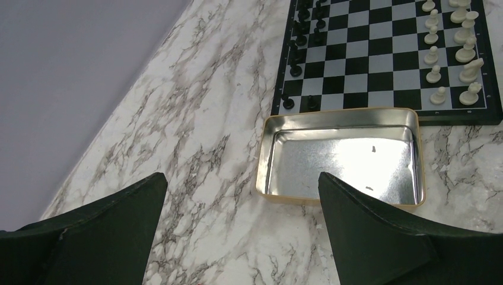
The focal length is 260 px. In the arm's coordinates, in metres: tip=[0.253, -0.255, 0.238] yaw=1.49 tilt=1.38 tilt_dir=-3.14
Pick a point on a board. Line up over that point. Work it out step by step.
Board: at (365, 69)
Spot straight below the gripper: (315, 235)
Gap right in the image ≈ 0.105 m
Gap up in the image ≈ 0.221 m
Image right, in the arm's axes = (cos(yaw), sin(yaw)) = (cos(1.49), sin(1.49)) = (0.081, 0.997)
Image up, in the arm's axes = (-sin(yaw), cos(yaw)) = (-0.997, 0.081)
Move = gap right × image right + gap up × image up = 0.105 × (0.081, 0.997) + 0.221 × (-0.997, 0.081) = (-0.212, 0.123) m
New position = tip + move = (0.253, -0.255) + (-0.212, 0.123) = (0.041, -0.132) m
Length of the move = √((-0.212)² + 0.123²) = 0.245 m
Lined up before moving (within 0.02 m)? 0.245 ≥ 0.02, so no
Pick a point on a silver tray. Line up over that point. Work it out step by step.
Silver tray: at (357, 143)
Spot straight below the gripper: (315, 235)
Gap right in the image ≈ 0.073 m
Gap up in the image ≈ 0.114 m
Image right, in the arm's axes = (cos(yaw), sin(yaw)) = (cos(1.49), sin(1.49)) = (0.081, 0.997)
Image up, in the arm's axes = (-sin(yaw), cos(yaw)) = (-0.997, 0.081)
Move = gap right × image right + gap up × image up = 0.073 × (0.081, 0.997) + 0.114 × (-0.997, 0.081) = (-0.108, 0.082) m
New position = tip + move = (0.253, -0.255) + (-0.108, 0.082) = (0.145, -0.173) m
Length of the move = √((-0.108)² + 0.082²) = 0.136 m
Lined up before moving (within 0.02 m)? 0.136 ≥ 0.02, so no
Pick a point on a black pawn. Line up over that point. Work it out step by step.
Black pawn: at (289, 103)
Spot straight below the gripper: (315, 235)
Gap right in the image ≈ -0.012 m
Gap up in the image ≈ 0.193 m
Image right, in the arm's axes = (cos(yaw), sin(yaw)) = (cos(1.49), sin(1.49)) = (0.081, 0.997)
Image up, in the arm's axes = (-sin(yaw), cos(yaw)) = (-0.997, 0.081)
Move = gap right × image right + gap up × image up = -0.012 × (0.081, 0.997) + 0.193 × (-0.997, 0.081) = (-0.193, 0.004) m
New position = tip + move = (0.253, -0.255) + (-0.193, 0.004) = (0.060, -0.251) m
Length of the move = √((-0.193)² + 0.004²) = 0.193 m
Lined up before moving (within 0.02 m)? 0.193 ≥ 0.02, so no
